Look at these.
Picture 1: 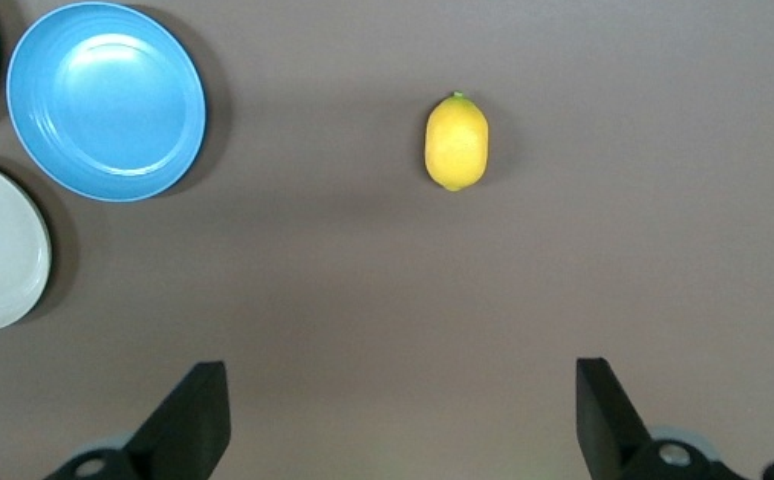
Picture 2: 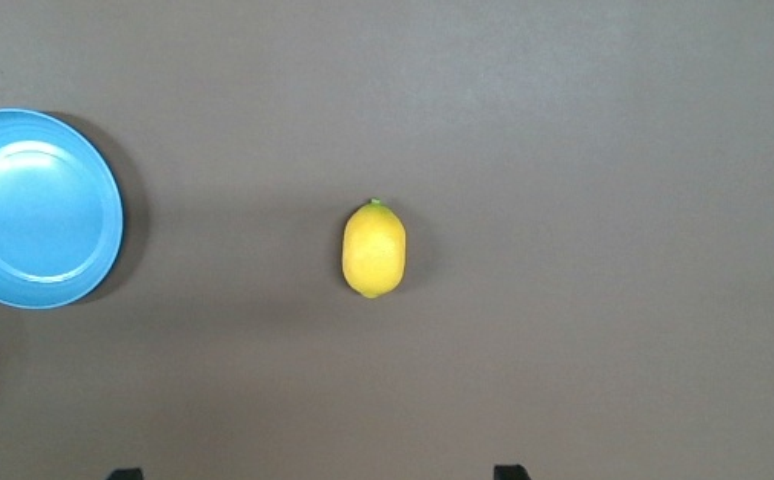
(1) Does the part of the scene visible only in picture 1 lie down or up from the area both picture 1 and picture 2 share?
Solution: down
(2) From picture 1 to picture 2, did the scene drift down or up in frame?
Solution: down
